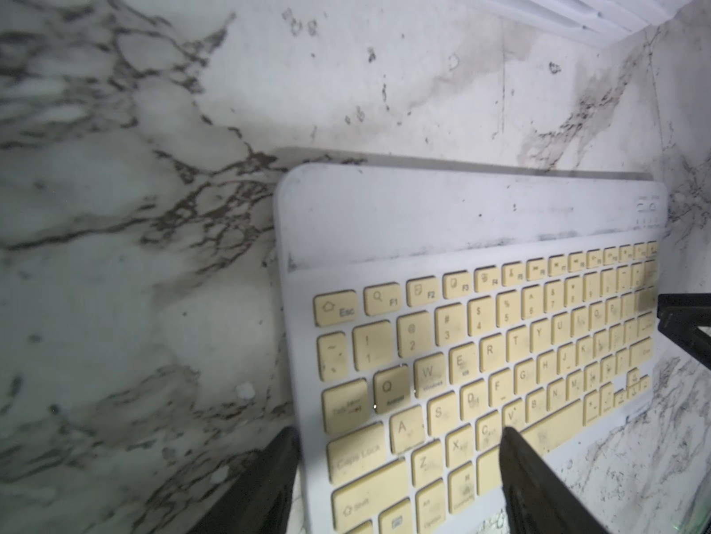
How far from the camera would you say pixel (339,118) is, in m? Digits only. 0.092
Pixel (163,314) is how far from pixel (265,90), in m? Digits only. 0.061
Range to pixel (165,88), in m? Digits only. 0.076
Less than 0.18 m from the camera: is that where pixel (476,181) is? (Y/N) Y
